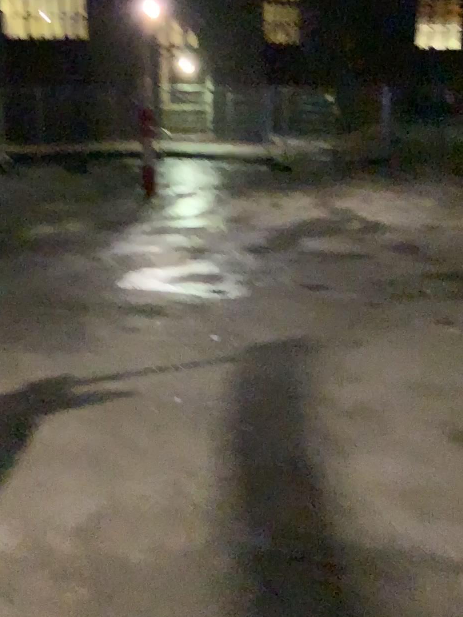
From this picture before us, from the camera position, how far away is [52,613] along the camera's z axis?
258 cm

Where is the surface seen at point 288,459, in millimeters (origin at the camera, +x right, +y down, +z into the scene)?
(260, 687, 3592)

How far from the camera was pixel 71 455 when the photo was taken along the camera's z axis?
3.67 m

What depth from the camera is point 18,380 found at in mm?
4619

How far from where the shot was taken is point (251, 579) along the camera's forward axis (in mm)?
2737

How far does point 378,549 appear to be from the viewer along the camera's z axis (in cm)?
288

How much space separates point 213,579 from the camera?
108 inches

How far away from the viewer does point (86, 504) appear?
3.25 metres

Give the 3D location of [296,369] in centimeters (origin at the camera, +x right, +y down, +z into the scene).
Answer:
(39, 37, 479)

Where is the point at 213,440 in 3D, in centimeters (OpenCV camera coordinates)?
(-9, 64, 380)

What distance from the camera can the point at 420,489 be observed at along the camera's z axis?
330 cm

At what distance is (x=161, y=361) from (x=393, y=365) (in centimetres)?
143

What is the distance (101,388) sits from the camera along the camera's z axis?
4.48 meters
